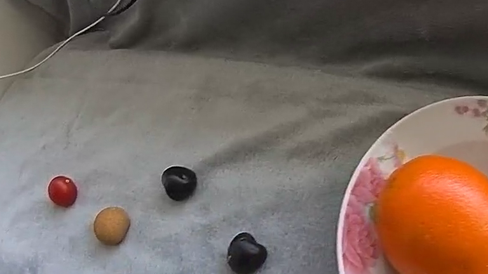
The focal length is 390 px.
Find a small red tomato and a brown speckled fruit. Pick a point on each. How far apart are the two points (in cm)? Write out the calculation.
Small red tomato: at (62, 190), depth ≈ 29.4 cm
Brown speckled fruit: at (112, 222), depth ≈ 26.5 cm
Gap across the image ≈ 5.9 cm
Depth gap = 29.4 - 26.5 = 2.9 cm
Total distance = √(gap across the image² + depth gap²) = √(5.9² + 2.9²) = 6.6 cm
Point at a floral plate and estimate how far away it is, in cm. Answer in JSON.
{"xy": [483, 133], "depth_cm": 21.0}
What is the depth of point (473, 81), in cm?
25.1
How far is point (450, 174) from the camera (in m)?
0.16
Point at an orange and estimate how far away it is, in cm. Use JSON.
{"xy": [443, 224], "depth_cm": 15.6}
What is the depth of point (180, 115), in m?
0.31
